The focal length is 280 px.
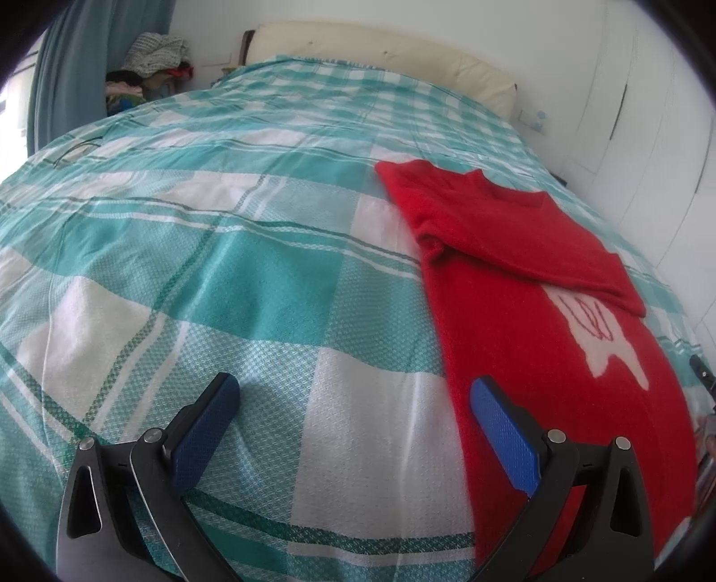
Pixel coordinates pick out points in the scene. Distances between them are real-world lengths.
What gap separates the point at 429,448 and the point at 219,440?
3.07 inches

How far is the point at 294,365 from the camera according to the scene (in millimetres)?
110

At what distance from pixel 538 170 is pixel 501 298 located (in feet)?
3.188

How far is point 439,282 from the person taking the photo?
172mm

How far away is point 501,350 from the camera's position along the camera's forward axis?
5.34 inches

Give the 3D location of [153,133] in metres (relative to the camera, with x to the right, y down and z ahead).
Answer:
(-0.375, -0.304, 0.340)

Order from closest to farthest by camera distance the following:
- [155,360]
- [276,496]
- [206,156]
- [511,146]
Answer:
1. [276,496]
2. [155,360]
3. [206,156]
4. [511,146]

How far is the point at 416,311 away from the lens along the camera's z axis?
15.0 centimetres

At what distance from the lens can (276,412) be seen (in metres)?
0.094

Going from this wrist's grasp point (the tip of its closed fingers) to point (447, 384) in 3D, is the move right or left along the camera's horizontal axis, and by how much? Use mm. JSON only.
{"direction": "right", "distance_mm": 43}

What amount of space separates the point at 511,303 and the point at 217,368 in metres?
0.178

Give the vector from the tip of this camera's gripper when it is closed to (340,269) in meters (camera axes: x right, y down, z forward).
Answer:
(-0.008, -0.051, 0.031)

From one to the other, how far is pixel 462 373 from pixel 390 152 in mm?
330

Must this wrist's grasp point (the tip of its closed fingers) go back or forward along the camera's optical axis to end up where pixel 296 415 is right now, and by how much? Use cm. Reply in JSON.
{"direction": "back", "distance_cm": 3.6}

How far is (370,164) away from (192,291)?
24.4cm

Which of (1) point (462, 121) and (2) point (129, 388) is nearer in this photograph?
(2) point (129, 388)

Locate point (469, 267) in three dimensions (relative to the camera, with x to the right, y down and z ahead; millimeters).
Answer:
(83, -21, 187)

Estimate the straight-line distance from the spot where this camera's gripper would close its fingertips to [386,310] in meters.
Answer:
0.036

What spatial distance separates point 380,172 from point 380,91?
1.153m

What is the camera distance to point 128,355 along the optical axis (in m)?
0.093

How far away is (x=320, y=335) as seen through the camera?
4.87 inches

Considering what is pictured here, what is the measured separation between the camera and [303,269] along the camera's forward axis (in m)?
0.154

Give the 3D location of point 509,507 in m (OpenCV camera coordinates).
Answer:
(0.062, 0.084, 0.073)

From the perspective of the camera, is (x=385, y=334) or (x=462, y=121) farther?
(x=462, y=121)

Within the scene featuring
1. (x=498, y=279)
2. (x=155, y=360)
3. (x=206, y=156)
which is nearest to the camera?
(x=155, y=360)

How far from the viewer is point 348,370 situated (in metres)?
0.114

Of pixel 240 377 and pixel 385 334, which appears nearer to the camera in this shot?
pixel 240 377
